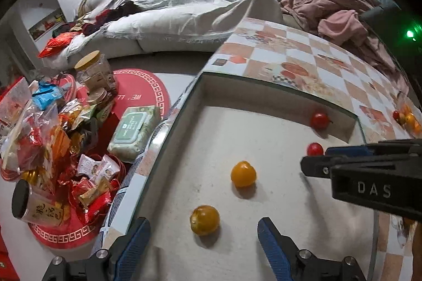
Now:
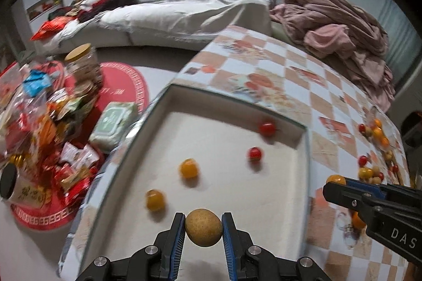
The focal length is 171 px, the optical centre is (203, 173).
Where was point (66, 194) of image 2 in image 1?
[86, 210]
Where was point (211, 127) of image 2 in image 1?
[258, 121]
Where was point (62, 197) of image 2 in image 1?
[81, 214]
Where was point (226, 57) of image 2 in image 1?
[253, 47]
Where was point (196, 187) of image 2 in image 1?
[255, 197]
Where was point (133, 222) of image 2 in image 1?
[173, 250]
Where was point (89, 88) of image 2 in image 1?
[103, 96]
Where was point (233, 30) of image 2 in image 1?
[251, 22]
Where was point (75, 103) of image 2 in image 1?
[89, 112]
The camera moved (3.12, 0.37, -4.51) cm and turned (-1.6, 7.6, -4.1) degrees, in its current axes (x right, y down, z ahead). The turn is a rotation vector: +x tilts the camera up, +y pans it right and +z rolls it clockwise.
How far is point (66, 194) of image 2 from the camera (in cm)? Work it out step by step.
Match in image 1: (86, 210)
Lens distortion: too large to triangulate
Estimated depth ≈ 32.8 cm
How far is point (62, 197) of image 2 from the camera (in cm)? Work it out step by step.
Match in image 1: (81, 214)
Lens distortion: too large to triangulate
Estimated depth ≈ 32.4 cm
